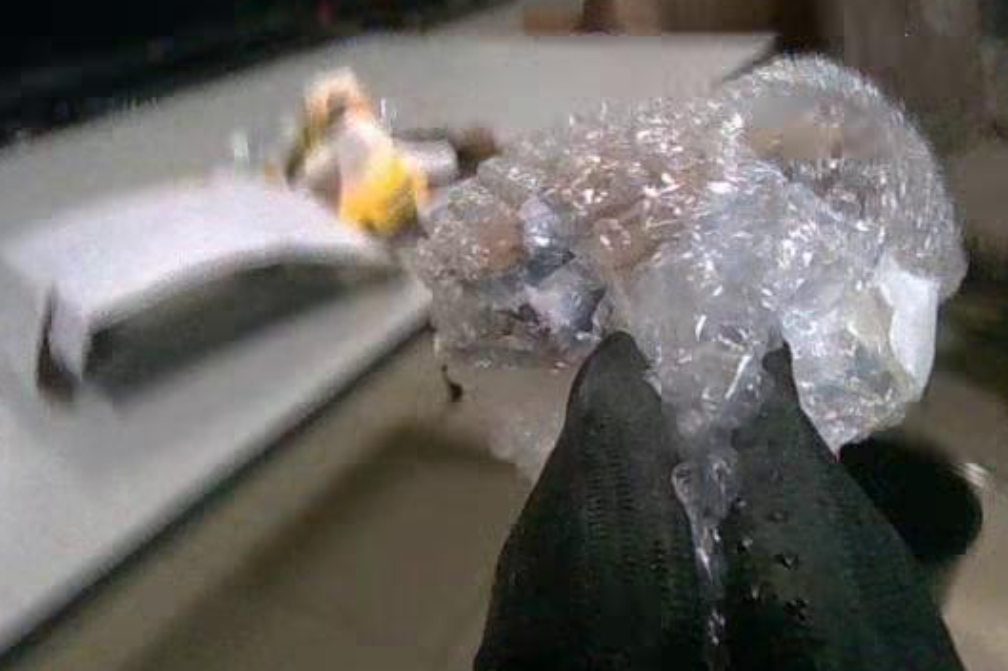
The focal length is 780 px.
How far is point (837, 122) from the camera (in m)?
0.128
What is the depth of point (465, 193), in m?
0.133
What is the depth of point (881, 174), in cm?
12.7
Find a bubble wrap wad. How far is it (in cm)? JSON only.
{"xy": [759, 214], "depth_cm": 10.9}
